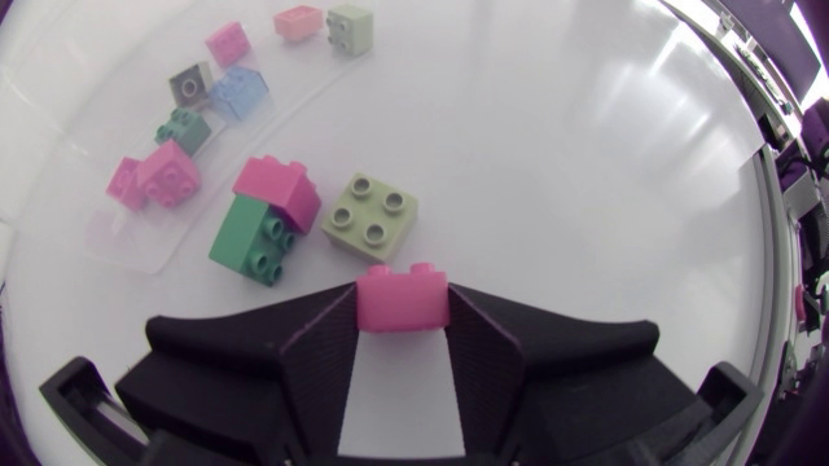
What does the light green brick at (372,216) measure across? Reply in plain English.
In reality, the light green brick at (372,216) is 3.3 centimeters wide.
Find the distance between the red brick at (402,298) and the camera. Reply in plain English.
Measured from the camera, the red brick at (402,298) is 9.5 centimeters away.
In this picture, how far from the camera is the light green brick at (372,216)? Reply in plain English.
Seen from the camera, the light green brick at (372,216) lies at a depth of 12.3 centimeters.
